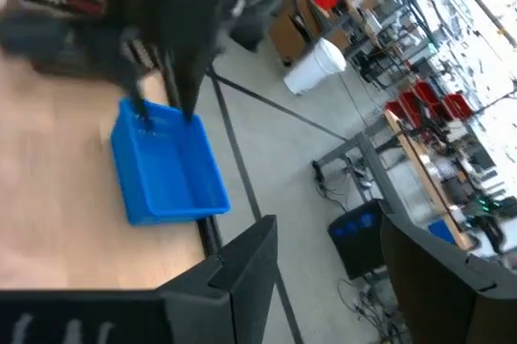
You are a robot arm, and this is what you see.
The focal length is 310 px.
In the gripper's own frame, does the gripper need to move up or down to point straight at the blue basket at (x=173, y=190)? down
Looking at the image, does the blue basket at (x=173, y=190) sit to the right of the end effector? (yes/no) no
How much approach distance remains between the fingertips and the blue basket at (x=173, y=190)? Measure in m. 0.284
